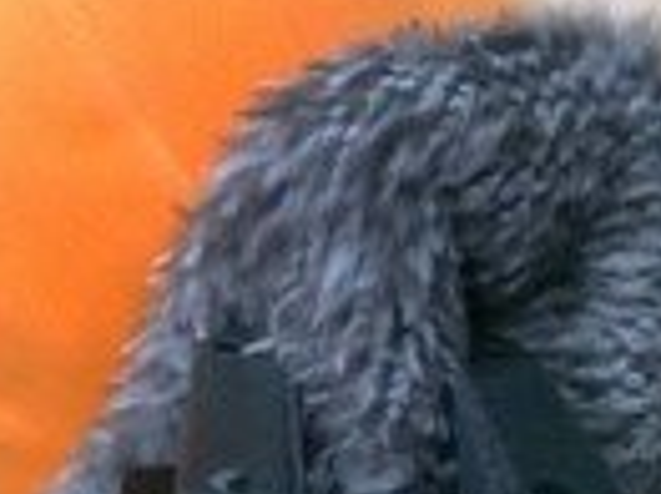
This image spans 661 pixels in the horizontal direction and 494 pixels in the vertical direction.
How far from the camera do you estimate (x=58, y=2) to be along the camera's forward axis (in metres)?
0.122

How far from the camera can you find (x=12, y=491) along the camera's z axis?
12.5cm

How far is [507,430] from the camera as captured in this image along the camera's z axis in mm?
79

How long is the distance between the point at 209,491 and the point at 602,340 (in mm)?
40

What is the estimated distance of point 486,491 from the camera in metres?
0.076

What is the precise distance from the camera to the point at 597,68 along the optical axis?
0.314ft

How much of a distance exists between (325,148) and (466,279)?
0.016 meters

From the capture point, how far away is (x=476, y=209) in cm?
9.2

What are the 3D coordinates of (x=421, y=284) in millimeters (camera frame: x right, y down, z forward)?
(7, 3, 89)

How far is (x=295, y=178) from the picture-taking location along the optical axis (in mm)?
91

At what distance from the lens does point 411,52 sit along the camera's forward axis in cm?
9.4

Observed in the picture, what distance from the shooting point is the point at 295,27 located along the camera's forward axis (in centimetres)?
11.4

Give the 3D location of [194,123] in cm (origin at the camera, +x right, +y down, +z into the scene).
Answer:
(-1.4, -1.2, 11.1)

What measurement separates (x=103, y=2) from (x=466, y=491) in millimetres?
71

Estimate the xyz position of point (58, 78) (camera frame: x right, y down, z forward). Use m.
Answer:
(-0.030, -0.019, 0.121)
